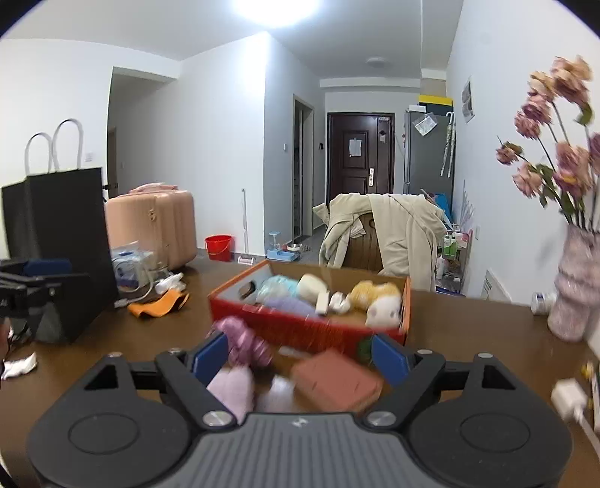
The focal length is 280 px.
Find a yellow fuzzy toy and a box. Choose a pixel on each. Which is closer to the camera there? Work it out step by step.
Yellow fuzzy toy: pixel (365, 292), depth ≈ 53.5 cm
Box: pixel (347, 334), depth ≈ 37.8 cm
Compare the depths: 37.8 < 53.5
Closer to the camera: box
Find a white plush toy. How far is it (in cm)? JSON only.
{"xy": [384, 311], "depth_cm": 46.9}
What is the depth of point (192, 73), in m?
2.63
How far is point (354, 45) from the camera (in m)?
2.49
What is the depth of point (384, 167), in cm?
426.9
